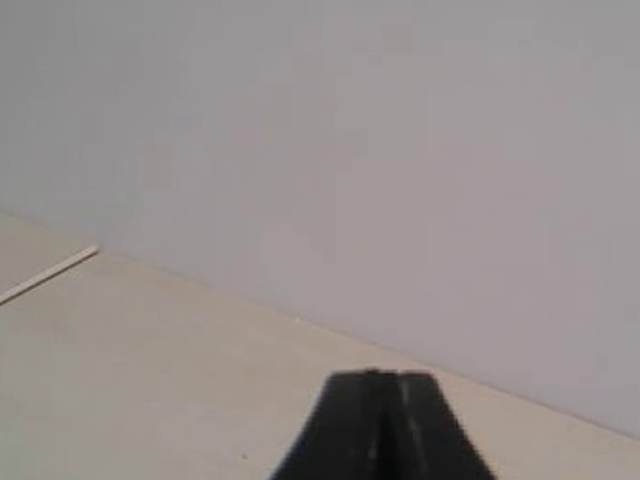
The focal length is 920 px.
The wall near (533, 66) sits 22.6 in from the camera.
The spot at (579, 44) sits 22.0 in from the camera.
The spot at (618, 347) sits 24.8 in from the camera.
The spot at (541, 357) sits 25.6 in from the camera.
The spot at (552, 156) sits 23.3 in from the camera.
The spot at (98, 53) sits 26.3 in from the camera.
